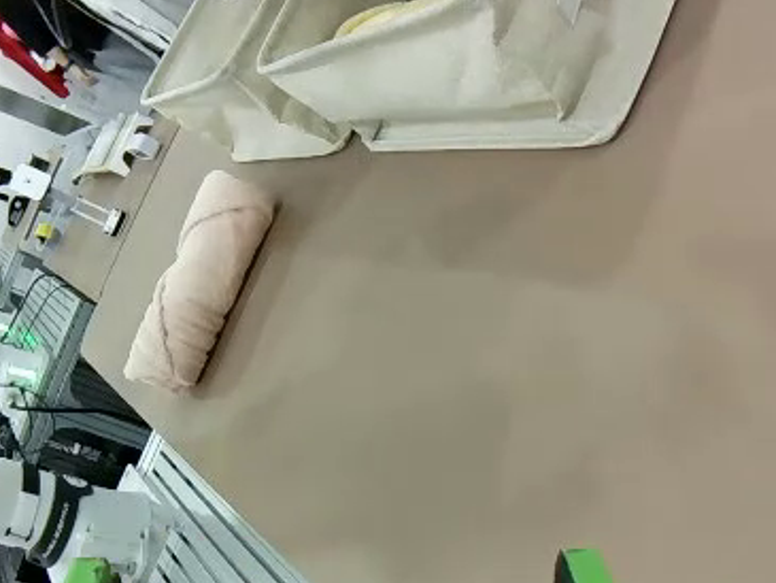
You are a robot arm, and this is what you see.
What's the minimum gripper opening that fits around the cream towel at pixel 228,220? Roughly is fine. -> 0.07 metres
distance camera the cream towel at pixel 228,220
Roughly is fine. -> 0.69 metres
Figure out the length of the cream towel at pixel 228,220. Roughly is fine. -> 0.21 metres
